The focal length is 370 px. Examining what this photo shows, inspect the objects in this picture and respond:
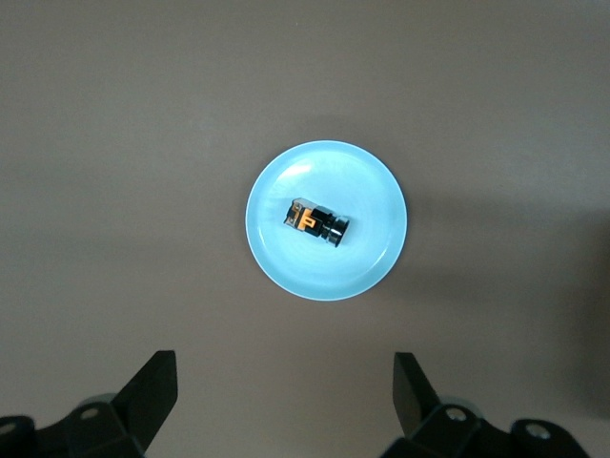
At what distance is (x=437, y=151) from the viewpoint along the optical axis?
16.62 inches

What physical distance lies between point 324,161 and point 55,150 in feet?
1.121

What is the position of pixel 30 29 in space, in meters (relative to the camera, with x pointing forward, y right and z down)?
(0.445, -0.335, -0.246)

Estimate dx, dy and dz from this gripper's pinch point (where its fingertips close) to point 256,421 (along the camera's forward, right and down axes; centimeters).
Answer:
(33.0, -5.9, 19.1)

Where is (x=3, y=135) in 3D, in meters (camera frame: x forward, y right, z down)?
(0.468, -0.389, -0.125)

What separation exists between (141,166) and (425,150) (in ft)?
1.127

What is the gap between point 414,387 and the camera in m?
0.120

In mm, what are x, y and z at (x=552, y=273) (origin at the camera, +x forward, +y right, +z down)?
(431, 287, 47)

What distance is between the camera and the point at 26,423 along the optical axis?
0.328 feet

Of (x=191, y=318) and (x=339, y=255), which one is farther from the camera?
(x=191, y=318)

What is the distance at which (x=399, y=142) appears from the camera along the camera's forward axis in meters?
0.425

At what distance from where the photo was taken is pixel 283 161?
429 millimetres

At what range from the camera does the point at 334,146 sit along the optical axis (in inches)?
16.46

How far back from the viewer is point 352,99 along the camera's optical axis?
42.3 cm

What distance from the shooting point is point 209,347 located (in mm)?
485

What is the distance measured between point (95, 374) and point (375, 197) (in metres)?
0.448

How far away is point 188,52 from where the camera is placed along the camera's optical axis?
0.431 m

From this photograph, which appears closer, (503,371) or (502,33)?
(502,33)

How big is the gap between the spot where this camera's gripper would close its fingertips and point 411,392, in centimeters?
6.2

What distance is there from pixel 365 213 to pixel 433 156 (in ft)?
0.330

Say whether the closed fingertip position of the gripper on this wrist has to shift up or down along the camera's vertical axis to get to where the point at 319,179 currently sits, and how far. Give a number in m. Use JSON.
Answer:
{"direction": "up", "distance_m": 0.124}

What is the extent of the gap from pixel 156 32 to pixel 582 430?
0.708 metres

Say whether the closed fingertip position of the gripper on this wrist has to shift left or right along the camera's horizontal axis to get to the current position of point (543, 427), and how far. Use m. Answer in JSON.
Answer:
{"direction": "right", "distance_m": 0.071}

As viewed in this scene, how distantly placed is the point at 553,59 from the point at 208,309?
49.5 centimetres

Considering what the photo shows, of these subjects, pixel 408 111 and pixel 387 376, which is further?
pixel 387 376
